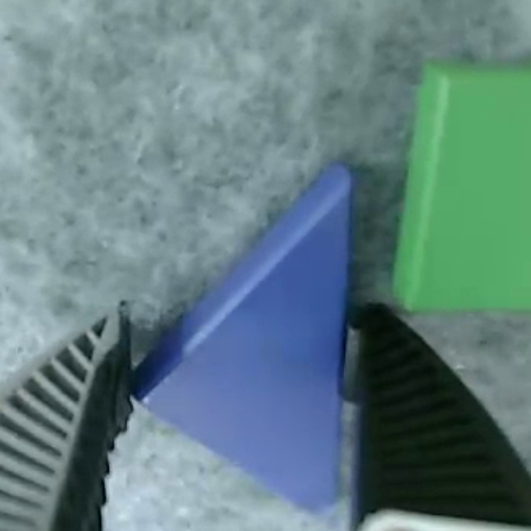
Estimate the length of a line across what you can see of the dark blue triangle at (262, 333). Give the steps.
Real span: about 2.9 cm
Endpoints: (167, 329), (346, 337)
Span in the image = sqrt((346 - 167)^2 + (337 - 329)^2) = 179 px
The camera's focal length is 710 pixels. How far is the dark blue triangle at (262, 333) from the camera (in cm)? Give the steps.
Depth = focal length * real span / span in the image = 710 * 2.9 / 179 = 11.5 cm
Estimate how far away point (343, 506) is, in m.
0.136
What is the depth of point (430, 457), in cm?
9.0
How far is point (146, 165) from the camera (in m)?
0.111
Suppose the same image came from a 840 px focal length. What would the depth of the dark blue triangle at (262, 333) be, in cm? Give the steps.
Depth = focal length * real span / span in the image = 840 * 2.9 / 179 = 13.6 cm
